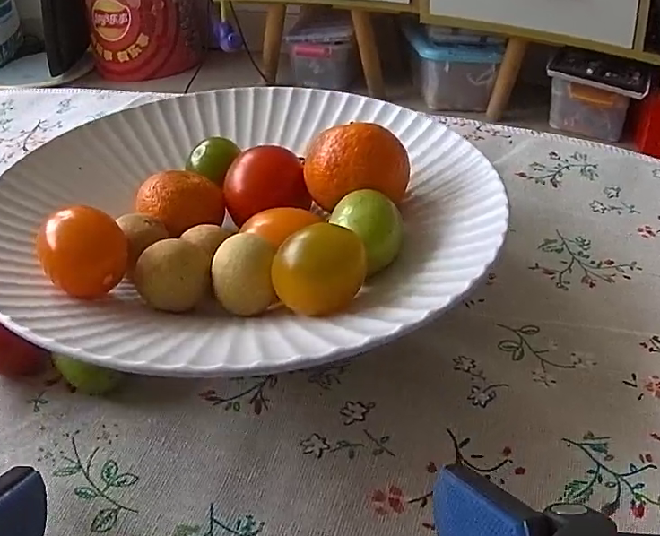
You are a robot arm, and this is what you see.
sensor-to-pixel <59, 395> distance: 22.1cm
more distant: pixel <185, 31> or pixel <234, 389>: Pixel <185, 31>
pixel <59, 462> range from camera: 19.7cm
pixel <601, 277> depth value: 28.4cm
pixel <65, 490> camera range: 18.8cm
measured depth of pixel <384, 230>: 22.9cm
